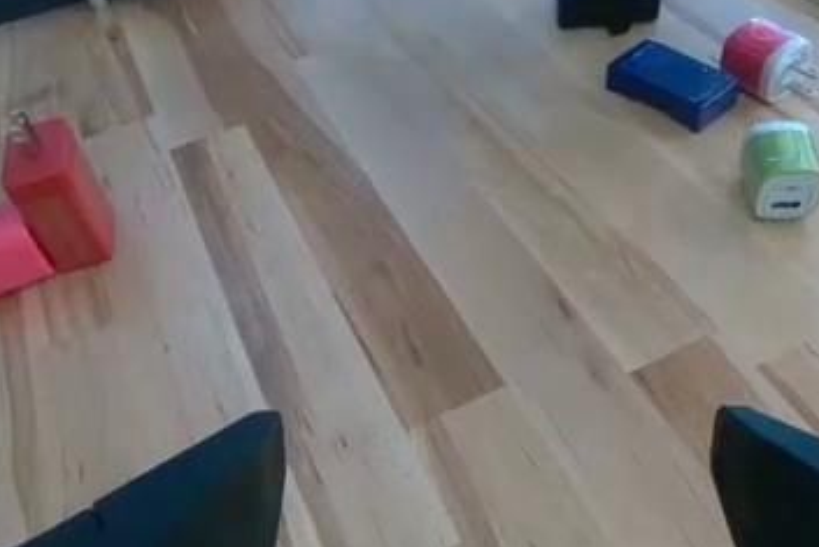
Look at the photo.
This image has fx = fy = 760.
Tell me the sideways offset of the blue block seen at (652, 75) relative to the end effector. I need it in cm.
right 9.8 cm

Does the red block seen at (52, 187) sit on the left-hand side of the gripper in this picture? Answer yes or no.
yes

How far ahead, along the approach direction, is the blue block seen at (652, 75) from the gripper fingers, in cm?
31.8 cm

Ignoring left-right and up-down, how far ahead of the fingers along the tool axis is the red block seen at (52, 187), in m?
0.231 m

